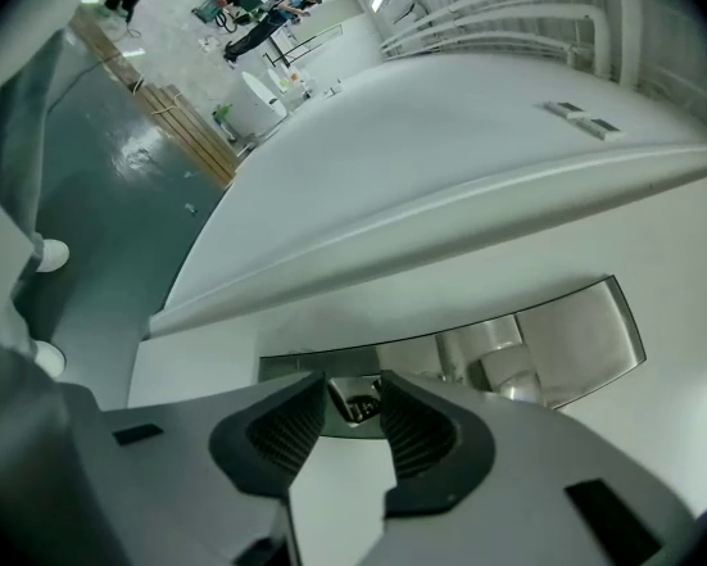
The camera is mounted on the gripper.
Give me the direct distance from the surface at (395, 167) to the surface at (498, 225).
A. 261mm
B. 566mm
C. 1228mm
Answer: A
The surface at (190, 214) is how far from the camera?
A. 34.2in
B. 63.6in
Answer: A
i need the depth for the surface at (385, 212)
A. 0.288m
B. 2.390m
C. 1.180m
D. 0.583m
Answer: A
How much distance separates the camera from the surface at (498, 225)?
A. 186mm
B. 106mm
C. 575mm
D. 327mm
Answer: A
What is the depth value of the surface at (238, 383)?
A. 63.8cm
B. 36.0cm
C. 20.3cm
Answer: C
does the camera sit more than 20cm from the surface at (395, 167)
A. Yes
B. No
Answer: A
